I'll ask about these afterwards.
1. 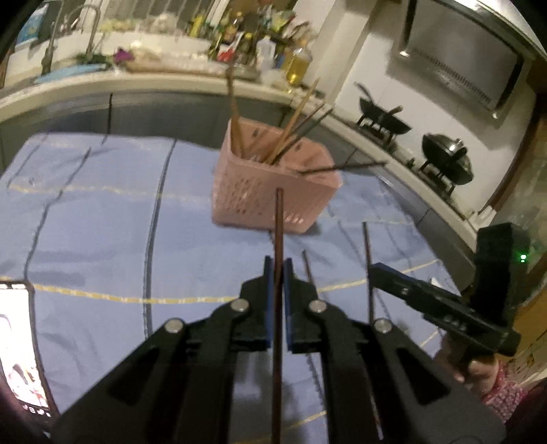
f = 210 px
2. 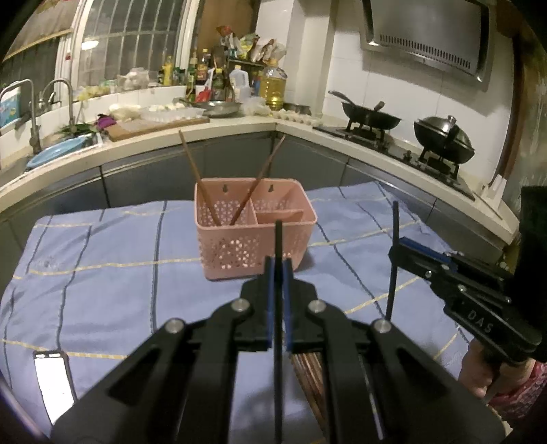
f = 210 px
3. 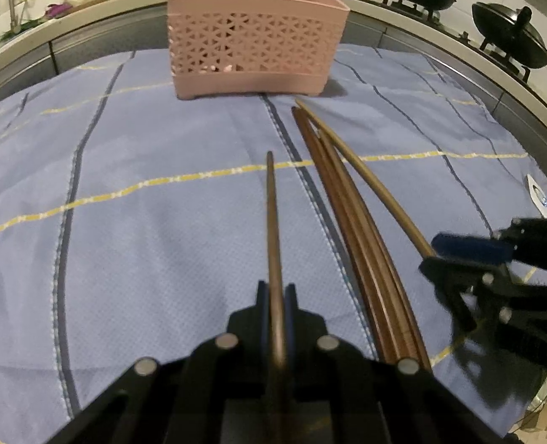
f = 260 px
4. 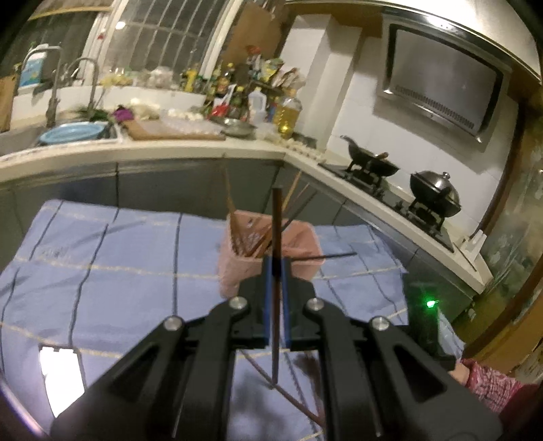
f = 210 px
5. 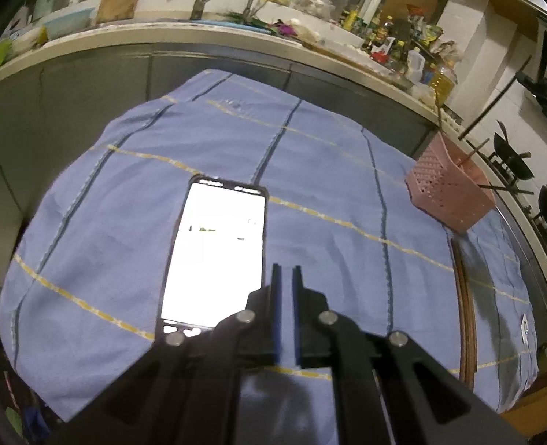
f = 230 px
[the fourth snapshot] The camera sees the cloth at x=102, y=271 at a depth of 0.247 m.
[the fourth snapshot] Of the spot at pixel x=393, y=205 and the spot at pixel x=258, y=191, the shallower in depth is the spot at pixel x=393, y=205.
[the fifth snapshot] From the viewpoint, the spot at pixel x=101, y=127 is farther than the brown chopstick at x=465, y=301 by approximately 0.235 m.
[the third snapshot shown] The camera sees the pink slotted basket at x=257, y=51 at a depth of 0.193 m.
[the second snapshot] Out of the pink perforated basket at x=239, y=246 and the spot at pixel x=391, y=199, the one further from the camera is the spot at pixel x=391, y=199.
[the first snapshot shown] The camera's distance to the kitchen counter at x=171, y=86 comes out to 0.462 m.
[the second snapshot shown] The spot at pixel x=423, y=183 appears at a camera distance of 0.585 m.
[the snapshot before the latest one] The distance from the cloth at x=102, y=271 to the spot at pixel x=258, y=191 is 0.820 m.
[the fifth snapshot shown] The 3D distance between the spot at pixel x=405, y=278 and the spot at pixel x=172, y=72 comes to 0.637 m.
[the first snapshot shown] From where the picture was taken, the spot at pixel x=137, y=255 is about 0.189 m away.
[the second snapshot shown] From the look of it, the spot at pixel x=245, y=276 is 0.309 m from the camera.
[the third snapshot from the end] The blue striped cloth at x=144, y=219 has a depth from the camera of 0.135 m.
